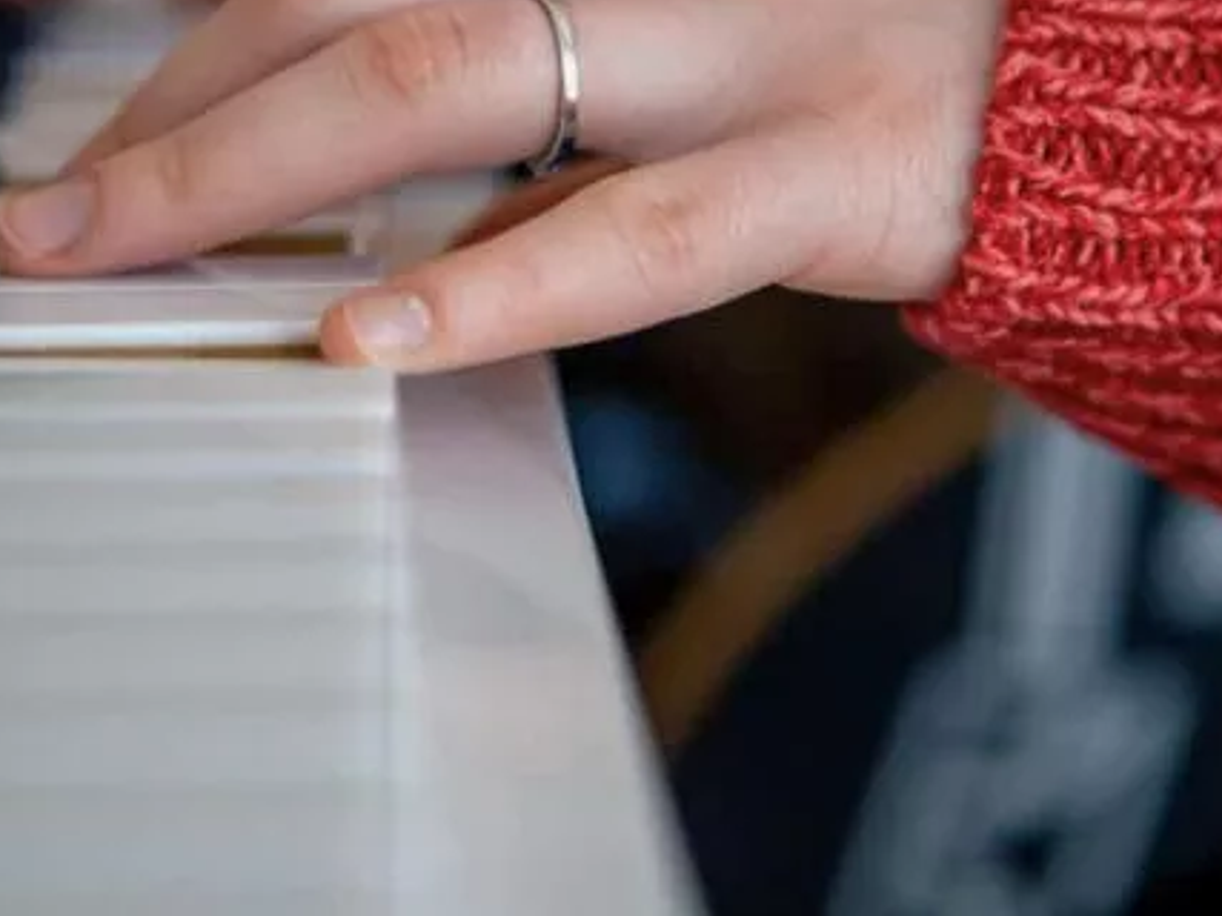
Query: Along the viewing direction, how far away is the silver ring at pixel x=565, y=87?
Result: 41 centimeters or so.
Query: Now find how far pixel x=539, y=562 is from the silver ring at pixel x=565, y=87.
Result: Close to 7 centimeters.
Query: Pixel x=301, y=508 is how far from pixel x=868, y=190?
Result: Around 8 centimeters.
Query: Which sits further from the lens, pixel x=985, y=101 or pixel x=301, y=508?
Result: Pixel x=985, y=101.
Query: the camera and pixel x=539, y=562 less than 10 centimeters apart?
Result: No.
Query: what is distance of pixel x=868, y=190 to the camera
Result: Pixel x=868, y=190 sits about 41 centimeters away.
